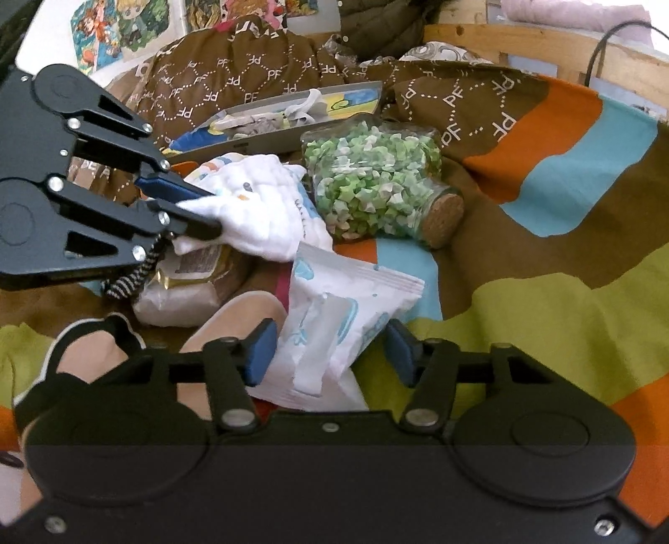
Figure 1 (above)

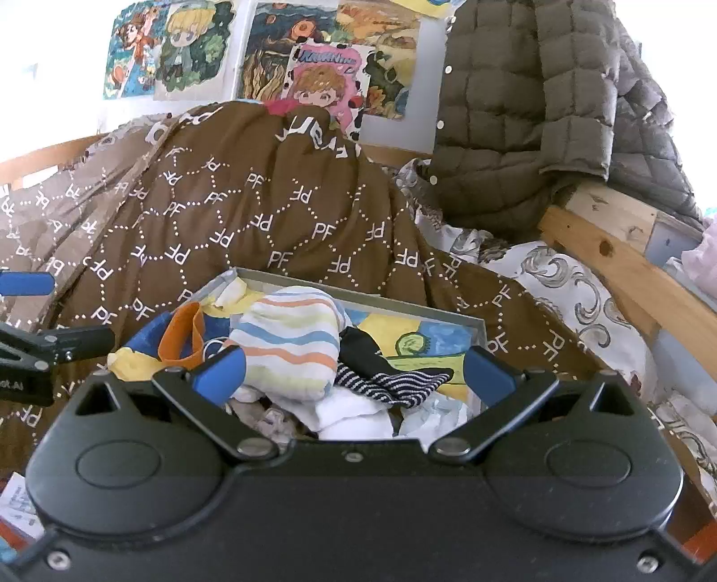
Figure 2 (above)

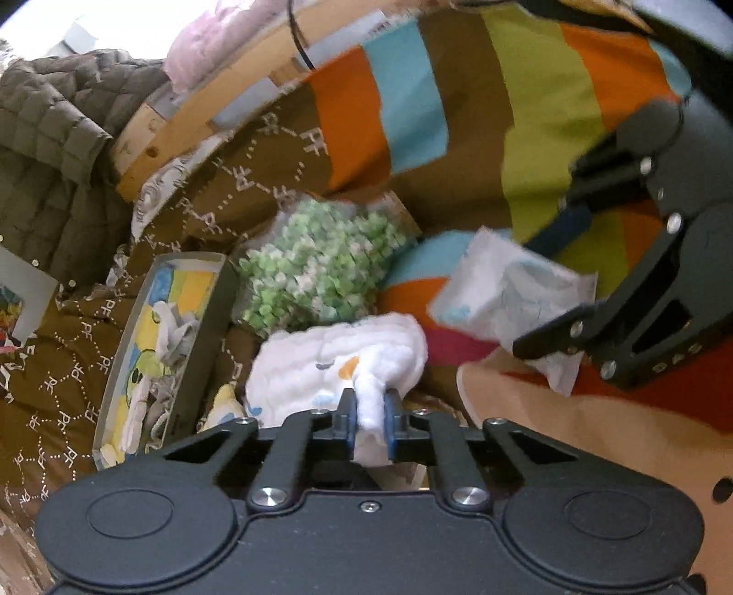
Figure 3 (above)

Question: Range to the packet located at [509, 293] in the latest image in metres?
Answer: 0.186 m

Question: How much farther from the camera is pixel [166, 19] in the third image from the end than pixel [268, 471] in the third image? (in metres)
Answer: 0.738 m

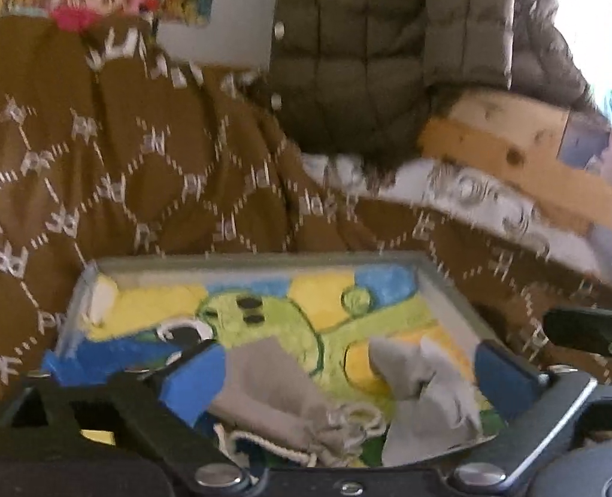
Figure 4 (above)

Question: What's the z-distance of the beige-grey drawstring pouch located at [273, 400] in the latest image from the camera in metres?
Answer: 0.283 m

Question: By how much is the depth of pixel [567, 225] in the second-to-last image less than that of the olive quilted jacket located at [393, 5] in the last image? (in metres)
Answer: 0.506 m

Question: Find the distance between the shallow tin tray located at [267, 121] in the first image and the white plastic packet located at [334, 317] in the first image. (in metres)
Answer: 0.322 m

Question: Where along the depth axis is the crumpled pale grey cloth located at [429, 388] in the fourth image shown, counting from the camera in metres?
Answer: 0.296 m

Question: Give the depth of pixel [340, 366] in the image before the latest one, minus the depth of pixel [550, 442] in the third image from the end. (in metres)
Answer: 0.137 m

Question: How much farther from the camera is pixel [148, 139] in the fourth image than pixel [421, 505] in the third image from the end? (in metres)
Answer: 0.435 m

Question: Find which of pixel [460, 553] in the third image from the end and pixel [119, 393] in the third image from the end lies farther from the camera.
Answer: pixel [119, 393] in the third image from the end

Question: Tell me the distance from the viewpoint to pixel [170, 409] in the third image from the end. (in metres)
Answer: 0.070 m

